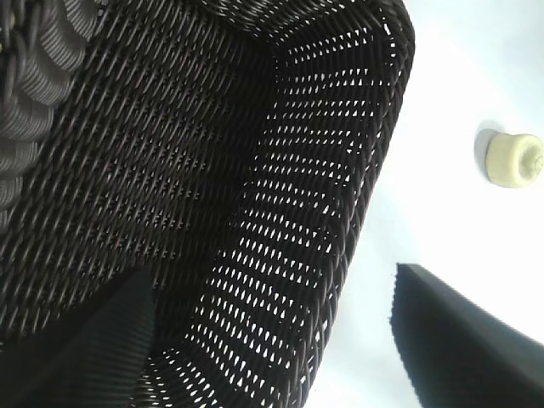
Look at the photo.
The point at column 150, row 227 closer than 0.1 m to the lens? Reply YES or NO. -> NO
How far away does the point at column 212, row 286 sit from the point where this was shot? Round it. -> about 0.30 m
What's the depth to the point at column 224, row 288? Round it. -> about 0.29 m
